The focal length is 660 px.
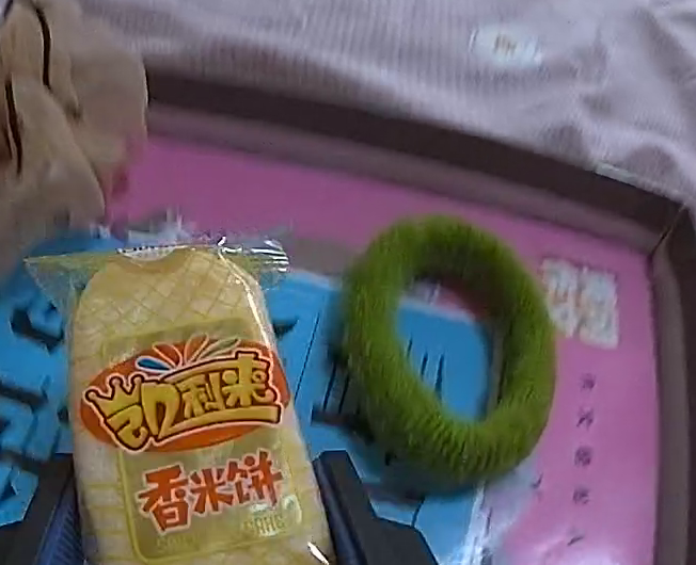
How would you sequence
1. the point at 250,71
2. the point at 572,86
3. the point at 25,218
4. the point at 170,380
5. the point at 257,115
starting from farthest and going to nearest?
the point at 572,86 > the point at 250,71 > the point at 257,115 > the point at 25,218 > the point at 170,380

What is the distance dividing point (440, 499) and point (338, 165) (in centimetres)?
12.2

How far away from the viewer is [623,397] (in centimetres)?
19.8

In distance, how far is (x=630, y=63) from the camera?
11.97 inches

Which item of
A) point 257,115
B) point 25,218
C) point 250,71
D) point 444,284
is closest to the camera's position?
point 25,218

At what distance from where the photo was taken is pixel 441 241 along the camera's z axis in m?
0.204

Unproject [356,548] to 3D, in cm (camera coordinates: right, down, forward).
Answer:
(0.2, 3.8, 9.0)

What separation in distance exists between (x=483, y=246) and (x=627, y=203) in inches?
2.68

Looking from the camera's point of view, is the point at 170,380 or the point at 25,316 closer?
the point at 170,380

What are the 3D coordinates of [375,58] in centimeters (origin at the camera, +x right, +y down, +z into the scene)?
(1.5, -9.8, 27.8)

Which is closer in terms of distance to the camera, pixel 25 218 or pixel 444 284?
pixel 25 218

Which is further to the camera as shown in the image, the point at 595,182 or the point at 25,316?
the point at 595,182

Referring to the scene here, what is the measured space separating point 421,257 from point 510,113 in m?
0.102

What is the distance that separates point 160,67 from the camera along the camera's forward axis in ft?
0.754

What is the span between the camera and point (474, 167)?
0.230m

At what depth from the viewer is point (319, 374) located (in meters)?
0.191

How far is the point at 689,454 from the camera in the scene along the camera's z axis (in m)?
0.178

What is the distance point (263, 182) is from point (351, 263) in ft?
0.150

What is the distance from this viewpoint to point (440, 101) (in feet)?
0.869

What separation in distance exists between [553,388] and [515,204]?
77mm

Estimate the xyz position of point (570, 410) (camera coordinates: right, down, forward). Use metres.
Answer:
(0.071, 0.039, 0.194)

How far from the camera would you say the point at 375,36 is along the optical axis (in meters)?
0.287
